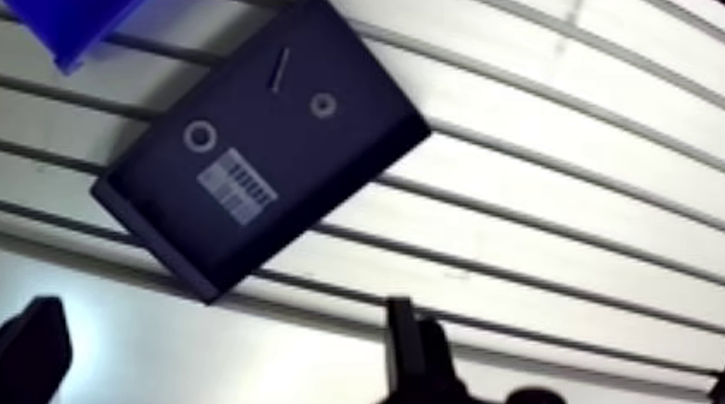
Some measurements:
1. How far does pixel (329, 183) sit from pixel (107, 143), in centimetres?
approx. 16.5 centimetres
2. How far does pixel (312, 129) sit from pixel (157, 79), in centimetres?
approx. 11.5 centimetres
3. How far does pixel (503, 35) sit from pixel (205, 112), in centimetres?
approx. 21.5 centimetres
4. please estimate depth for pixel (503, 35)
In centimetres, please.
approx. 45.1 centimetres
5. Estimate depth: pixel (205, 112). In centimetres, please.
approx. 44.6 centimetres
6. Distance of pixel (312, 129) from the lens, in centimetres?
approx. 45.8 centimetres
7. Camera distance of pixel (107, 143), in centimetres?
approx. 45.3 centimetres
